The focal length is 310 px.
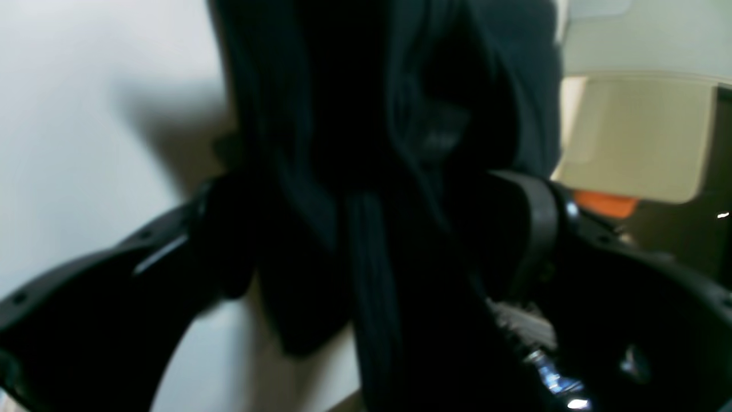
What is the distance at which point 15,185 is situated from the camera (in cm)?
6.0

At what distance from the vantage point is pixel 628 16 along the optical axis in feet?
1.543

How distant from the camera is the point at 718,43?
42.1 cm

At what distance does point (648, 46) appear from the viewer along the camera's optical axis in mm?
471

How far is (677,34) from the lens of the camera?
1.471 feet

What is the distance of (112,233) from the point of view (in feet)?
0.242

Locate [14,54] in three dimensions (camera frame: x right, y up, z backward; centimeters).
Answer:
(-6.8, 2.9, -5.7)

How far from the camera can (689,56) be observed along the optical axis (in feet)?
1.454

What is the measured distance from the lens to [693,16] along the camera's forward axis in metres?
0.434

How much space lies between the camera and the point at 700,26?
431 mm
